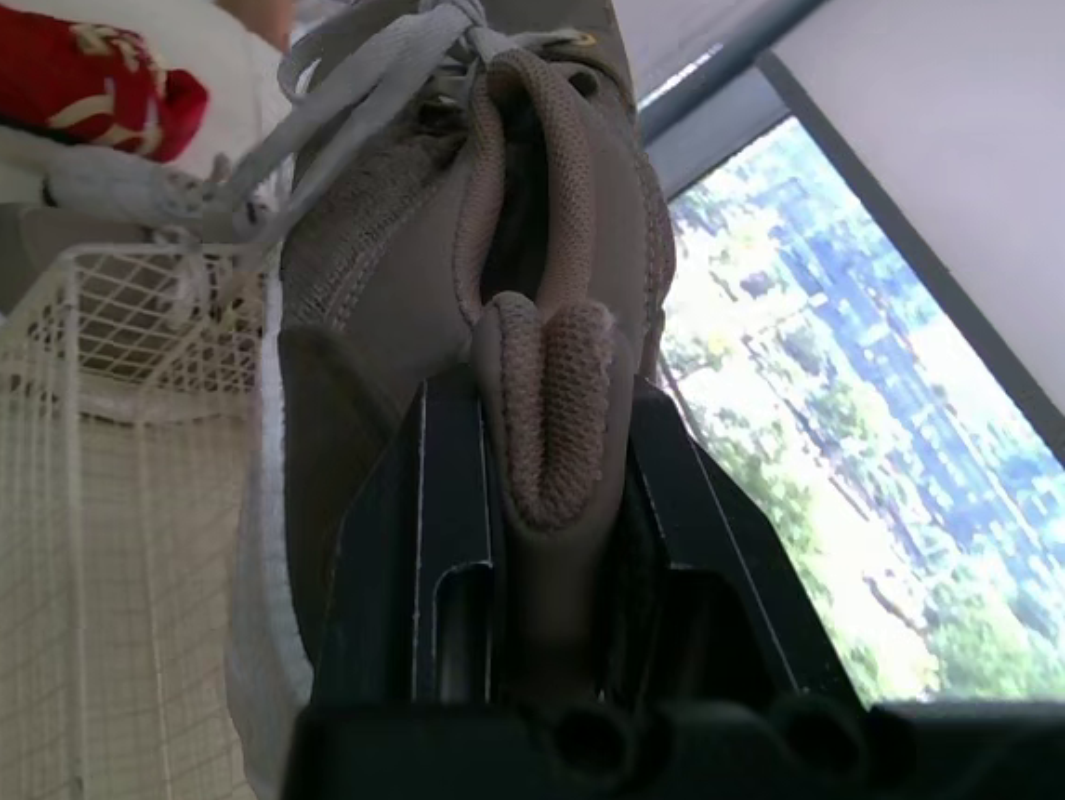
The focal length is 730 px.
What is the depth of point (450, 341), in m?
0.095
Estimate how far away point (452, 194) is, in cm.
11.1
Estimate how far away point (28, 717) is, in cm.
25.6
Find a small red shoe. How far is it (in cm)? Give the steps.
Pixel: (71, 82)
Edge pixels: (31, 131), (56, 19)
Size in the image = √((56 − 31)² + (131 − 19)²) = 115 px
Real size ≈ 6.3 cm
Distance = focal length × real size / size in the image = 730 × 6.3 / 115 = 40.0 cm
